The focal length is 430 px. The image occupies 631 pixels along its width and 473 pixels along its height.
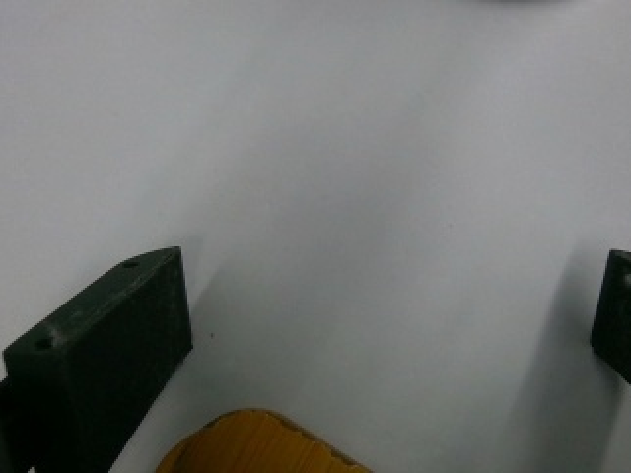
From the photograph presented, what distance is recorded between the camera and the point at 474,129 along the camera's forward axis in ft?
0.357

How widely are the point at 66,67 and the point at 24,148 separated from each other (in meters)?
0.026

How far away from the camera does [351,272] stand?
0.330ft

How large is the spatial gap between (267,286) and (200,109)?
0.052 meters

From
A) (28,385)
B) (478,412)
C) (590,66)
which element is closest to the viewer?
(28,385)

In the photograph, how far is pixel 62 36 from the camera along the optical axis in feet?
0.421

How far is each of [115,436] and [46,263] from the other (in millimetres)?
59

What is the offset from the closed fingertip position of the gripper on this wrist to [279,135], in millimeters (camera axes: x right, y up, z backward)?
(-29, 34, -1)

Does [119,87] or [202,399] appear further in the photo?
[119,87]

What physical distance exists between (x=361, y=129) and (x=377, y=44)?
1.08 inches

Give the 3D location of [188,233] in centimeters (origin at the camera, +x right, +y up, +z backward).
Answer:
(-3.1, 0.1, -10.7)

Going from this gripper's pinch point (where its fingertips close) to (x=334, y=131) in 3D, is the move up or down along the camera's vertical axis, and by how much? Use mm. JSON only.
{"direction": "up", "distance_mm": 35}

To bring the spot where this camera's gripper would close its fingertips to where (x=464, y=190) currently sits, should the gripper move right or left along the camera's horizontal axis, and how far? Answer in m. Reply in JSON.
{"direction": "right", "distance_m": 0.018}

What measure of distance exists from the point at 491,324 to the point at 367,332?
28 mm

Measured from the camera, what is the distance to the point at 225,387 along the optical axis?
9.6 cm

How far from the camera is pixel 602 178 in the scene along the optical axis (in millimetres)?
102

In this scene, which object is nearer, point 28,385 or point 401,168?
point 28,385

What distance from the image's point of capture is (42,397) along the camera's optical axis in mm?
57

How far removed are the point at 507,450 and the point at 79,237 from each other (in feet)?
0.360

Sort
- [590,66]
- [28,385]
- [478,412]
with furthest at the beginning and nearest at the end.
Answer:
[590,66] → [478,412] → [28,385]

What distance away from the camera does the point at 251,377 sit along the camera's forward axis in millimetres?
96

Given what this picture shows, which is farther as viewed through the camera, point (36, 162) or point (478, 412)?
point (36, 162)

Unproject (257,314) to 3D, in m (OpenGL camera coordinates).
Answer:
(-0.013, -0.018, -0.100)

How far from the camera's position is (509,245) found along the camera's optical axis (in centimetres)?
9.9

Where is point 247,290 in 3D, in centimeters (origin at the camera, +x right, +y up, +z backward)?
(-1.6, -1.3, -10.2)

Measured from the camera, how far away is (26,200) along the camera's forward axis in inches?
4.47

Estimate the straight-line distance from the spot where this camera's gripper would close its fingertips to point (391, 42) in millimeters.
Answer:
63
